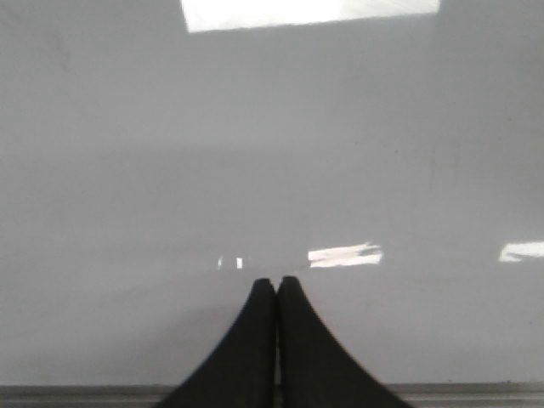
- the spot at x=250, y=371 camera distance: 3 in.
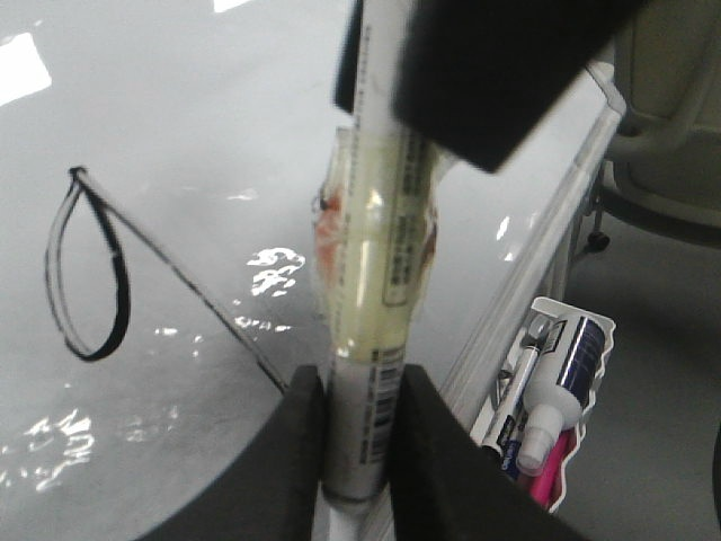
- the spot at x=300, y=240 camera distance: 9 in.
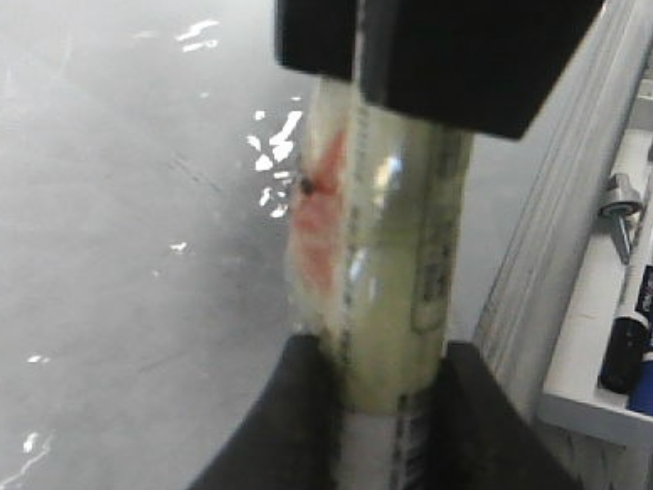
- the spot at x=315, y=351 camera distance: 4 in.
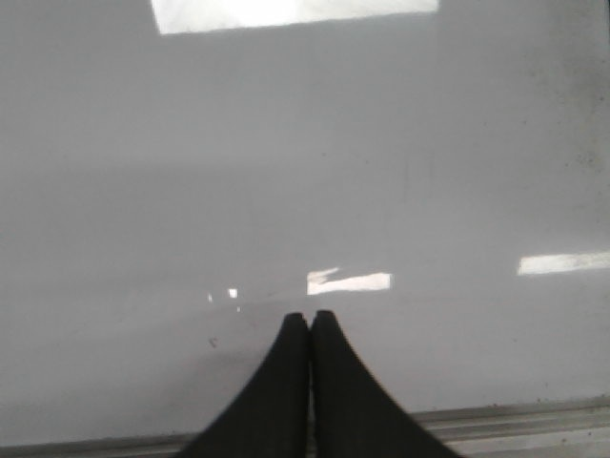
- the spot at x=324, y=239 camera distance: 6 in.
